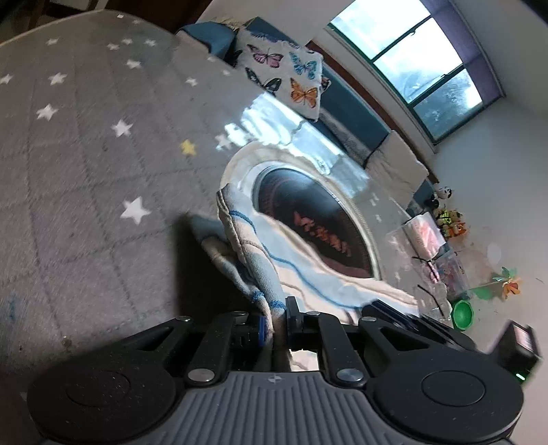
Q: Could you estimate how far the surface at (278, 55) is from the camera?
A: 1.19 m
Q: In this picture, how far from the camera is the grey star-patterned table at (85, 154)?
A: 0.16 m
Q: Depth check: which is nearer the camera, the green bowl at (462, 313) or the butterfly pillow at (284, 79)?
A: The butterfly pillow
